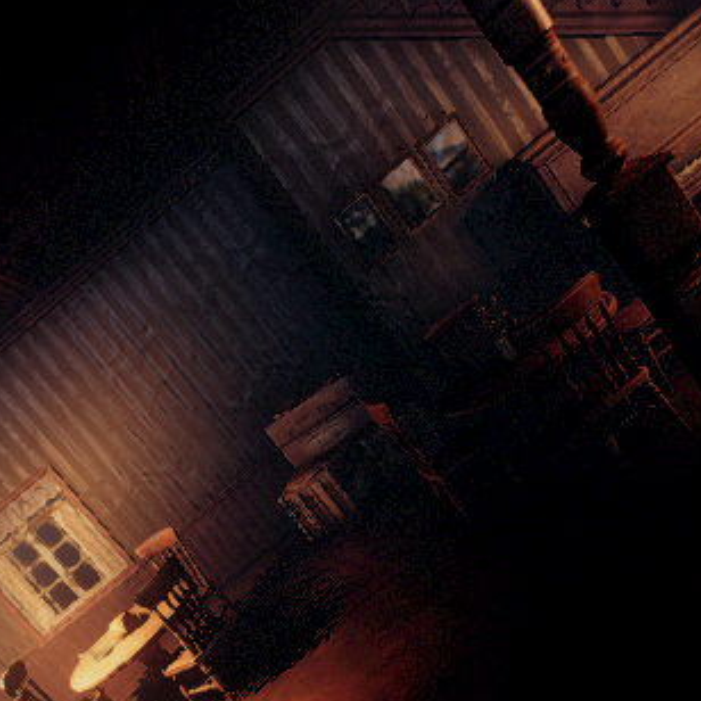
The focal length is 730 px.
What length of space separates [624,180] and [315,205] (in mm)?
3918

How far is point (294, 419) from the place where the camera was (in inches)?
305

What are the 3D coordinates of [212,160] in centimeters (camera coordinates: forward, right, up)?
(846, -156, 205)

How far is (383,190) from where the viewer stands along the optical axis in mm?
7560

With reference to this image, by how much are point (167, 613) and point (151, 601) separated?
641 millimetres

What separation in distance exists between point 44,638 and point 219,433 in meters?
3.30

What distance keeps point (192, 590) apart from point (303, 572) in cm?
173

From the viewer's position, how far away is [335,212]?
293 inches

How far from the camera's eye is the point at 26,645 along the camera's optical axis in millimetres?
7913

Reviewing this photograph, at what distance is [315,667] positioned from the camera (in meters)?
5.09

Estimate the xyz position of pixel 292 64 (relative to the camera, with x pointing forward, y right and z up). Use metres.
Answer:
(7.34, -0.60, 2.54)

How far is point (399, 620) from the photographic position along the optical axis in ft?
16.4

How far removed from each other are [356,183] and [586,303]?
133 inches

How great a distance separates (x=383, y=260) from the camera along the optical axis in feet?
24.8

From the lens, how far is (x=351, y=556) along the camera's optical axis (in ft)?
21.7

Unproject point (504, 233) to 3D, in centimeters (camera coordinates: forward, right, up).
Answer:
(786, 142, 106)

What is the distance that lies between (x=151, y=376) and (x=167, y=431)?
0.66 meters

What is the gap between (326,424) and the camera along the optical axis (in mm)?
7690
